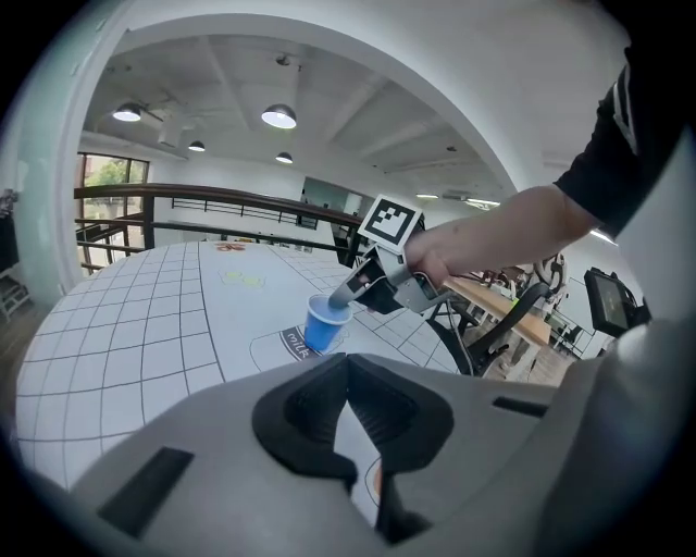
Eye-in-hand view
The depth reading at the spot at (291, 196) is 16.3 feet.
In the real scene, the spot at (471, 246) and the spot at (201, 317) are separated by 1.5 feet, point to point.
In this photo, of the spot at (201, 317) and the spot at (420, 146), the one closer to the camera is the spot at (201, 317).
